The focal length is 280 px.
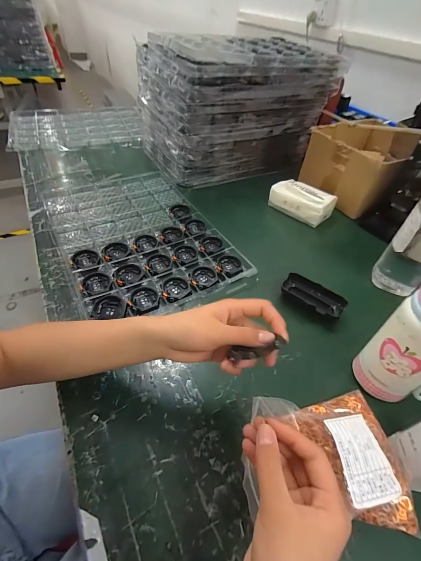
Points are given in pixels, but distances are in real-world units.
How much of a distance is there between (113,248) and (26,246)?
1.52 meters

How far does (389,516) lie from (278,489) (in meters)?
0.18

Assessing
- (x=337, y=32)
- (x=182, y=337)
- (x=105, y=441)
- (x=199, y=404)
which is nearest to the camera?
(x=182, y=337)

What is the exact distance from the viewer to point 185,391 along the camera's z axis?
37.7 cm

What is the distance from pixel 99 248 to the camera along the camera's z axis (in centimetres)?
54.7

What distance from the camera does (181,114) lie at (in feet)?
2.02

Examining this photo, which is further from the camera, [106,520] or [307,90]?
[307,90]

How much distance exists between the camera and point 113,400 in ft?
1.19

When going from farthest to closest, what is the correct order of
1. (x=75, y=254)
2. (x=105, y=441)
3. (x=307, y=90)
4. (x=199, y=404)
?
1. (x=307, y=90)
2. (x=75, y=254)
3. (x=199, y=404)
4. (x=105, y=441)

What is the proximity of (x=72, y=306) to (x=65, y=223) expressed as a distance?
0.767ft

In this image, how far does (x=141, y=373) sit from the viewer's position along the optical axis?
0.39 meters

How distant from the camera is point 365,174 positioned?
2.114 feet

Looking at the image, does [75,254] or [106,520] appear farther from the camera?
[75,254]

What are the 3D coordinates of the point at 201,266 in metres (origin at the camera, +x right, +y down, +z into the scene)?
(-0.018, -0.029, 0.531)

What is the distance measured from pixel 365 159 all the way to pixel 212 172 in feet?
1.22

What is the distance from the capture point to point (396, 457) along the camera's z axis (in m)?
0.32

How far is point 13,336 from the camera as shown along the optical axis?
33.2cm

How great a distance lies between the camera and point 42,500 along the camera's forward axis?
18.13 inches

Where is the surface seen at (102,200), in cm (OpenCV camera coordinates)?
(-25.8, -19.3, 65.6)

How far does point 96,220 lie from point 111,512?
1.687ft

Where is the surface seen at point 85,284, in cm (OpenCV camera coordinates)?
(-21.6, 0.5, 48.0)

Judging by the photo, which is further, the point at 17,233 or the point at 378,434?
the point at 17,233

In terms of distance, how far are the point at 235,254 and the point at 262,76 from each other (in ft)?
1.39
